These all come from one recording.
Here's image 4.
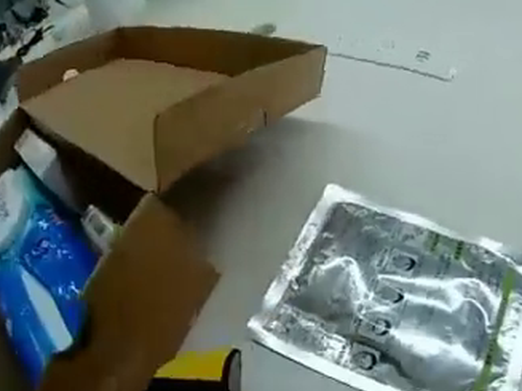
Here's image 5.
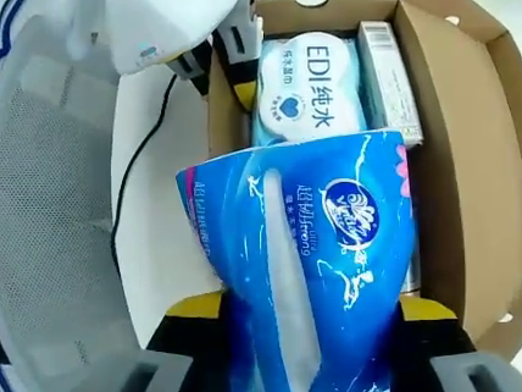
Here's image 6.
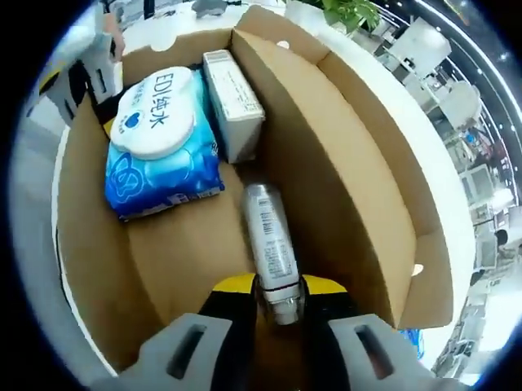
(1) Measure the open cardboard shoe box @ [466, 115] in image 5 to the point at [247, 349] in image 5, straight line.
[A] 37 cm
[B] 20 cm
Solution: [B] 20 cm
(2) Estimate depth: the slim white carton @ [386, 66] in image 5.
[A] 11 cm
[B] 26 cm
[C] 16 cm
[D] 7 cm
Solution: [C] 16 cm
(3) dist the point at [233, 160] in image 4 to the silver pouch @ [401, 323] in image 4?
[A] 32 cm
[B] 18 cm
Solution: [B] 18 cm
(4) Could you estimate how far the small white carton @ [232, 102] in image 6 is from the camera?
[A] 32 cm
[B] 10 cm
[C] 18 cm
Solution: [B] 10 cm
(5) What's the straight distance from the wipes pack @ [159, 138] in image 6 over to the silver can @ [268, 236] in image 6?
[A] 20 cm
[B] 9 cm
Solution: [B] 9 cm
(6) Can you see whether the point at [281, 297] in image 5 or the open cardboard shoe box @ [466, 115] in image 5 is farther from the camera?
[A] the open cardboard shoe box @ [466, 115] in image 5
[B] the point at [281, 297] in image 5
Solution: [A] the open cardboard shoe box @ [466, 115] in image 5
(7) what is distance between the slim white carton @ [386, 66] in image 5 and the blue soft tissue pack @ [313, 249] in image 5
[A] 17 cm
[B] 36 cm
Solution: [A] 17 cm
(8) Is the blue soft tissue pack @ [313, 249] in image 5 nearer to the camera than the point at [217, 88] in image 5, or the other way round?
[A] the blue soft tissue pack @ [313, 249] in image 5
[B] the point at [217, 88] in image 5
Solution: [A] the blue soft tissue pack @ [313, 249] in image 5
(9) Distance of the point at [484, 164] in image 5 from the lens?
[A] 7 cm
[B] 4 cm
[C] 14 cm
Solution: [C] 14 cm
